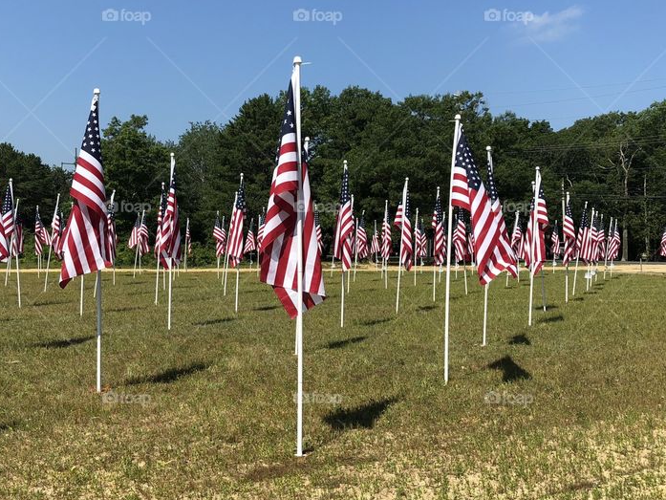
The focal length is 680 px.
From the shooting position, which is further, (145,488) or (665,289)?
(665,289)

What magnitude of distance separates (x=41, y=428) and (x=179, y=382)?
3.76 meters

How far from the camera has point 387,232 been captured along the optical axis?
131 ft

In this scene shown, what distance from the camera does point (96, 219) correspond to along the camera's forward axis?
44.1 ft

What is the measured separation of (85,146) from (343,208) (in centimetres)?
1167

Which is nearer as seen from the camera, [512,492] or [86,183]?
[512,492]

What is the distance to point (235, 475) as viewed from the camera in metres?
9.22

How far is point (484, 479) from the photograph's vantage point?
29.6 feet

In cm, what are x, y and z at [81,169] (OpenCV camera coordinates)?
(-496, -158, 1330)

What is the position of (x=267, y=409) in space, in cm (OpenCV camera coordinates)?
(-120, 291, 1238)

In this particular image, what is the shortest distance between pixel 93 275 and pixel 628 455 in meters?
46.8

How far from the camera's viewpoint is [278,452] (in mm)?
10139

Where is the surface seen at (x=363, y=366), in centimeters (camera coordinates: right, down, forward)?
(73, 281, 1645)

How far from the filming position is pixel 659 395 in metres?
13.6

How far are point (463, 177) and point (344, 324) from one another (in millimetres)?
10543

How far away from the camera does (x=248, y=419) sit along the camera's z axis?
11.8 meters

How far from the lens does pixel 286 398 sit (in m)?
13.2

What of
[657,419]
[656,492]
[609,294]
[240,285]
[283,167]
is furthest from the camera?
[240,285]

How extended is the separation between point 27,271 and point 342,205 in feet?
157

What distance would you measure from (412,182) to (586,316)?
52138 millimetres

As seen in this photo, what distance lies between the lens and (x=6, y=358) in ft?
54.5

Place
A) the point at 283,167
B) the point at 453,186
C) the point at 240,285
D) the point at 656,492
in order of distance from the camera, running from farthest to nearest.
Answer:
1. the point at 240,285
2. the point at 453,186
3. the point at 283,167
4. the point at 656,492

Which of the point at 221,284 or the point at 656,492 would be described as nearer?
the point at 656,492
